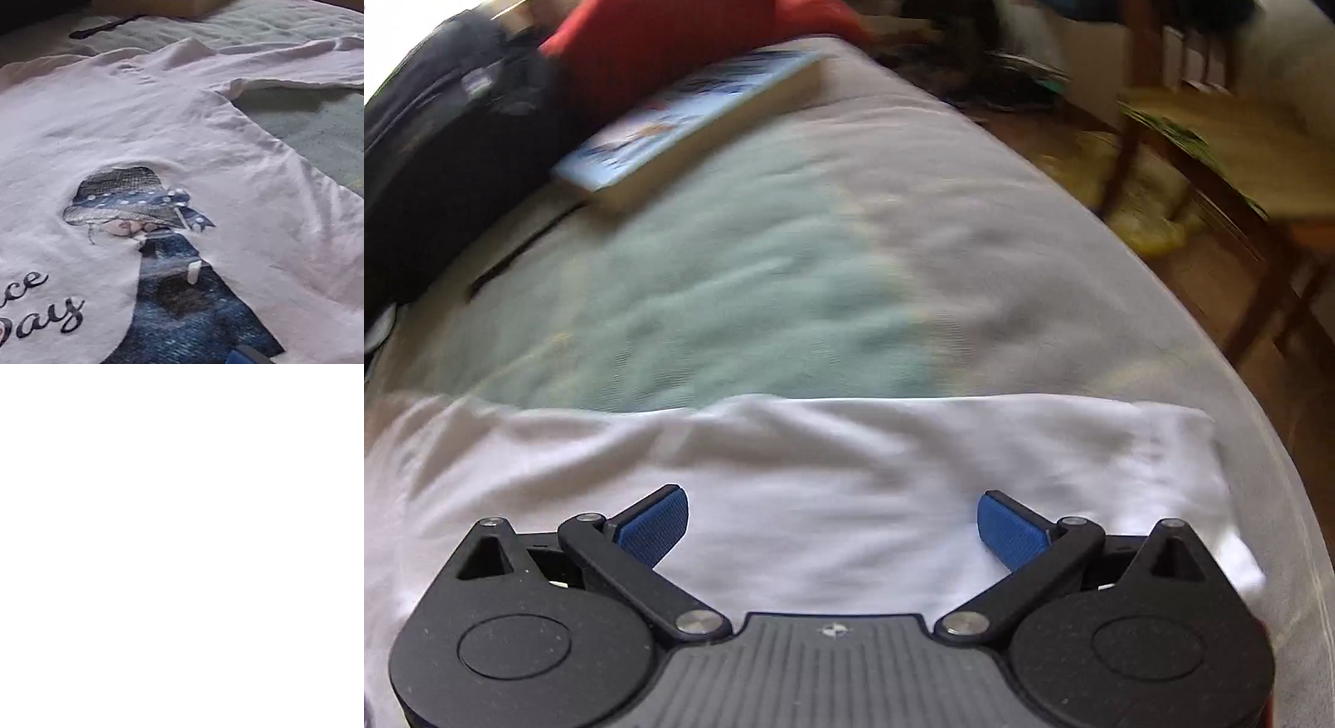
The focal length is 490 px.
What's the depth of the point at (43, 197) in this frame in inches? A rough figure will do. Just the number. 11
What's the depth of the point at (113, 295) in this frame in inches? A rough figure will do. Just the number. 8
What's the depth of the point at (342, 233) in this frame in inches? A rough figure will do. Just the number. 10
